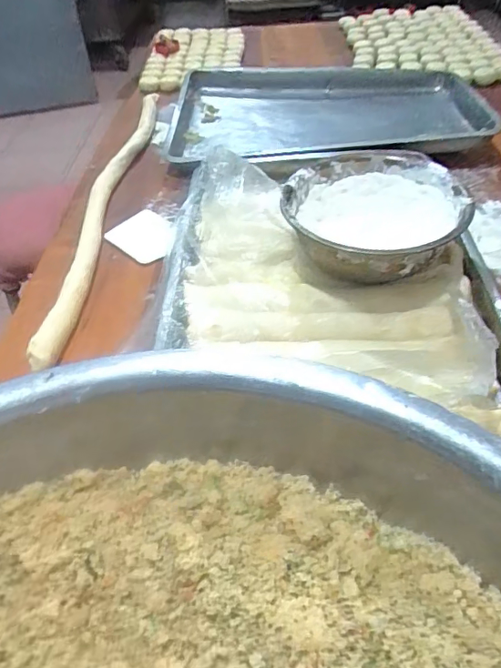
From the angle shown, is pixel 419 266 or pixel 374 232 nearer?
pixel 419 266

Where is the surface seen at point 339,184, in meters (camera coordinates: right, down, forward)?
(0.128, -0.216, 0.731)

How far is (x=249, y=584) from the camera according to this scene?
0.336 m

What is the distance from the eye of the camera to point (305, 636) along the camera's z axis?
0.312 m

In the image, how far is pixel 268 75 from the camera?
1191 mm

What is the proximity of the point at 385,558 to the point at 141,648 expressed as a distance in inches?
6.91

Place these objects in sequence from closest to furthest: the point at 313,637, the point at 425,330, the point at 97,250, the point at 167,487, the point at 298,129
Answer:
the point at 313,637
the point at 167,487
the point at 425,330
the point at 97,250
the point at 298,129

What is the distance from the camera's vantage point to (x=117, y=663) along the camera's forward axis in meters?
0.334

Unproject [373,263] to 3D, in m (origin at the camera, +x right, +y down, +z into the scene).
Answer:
(0.142, -0.082, 0.586)

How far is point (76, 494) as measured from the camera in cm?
39.3

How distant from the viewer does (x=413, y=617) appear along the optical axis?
1.044 feet

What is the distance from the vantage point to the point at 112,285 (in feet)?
2.375

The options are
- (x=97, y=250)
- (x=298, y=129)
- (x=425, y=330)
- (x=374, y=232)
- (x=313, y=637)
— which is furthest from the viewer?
(x=298, y=129)

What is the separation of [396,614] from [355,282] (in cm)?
38.5

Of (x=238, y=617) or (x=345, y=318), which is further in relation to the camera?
(x=345, y=318)

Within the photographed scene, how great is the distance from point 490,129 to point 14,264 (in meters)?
1.017

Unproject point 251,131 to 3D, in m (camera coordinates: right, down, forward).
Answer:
(0.003, -0.446, 1.116)

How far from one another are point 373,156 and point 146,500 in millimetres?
578

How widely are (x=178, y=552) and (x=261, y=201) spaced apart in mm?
523

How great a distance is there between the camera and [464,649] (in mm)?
304

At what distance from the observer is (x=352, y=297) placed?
623 mm

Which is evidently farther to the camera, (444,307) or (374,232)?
(374,232)

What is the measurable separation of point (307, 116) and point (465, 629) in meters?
1.042
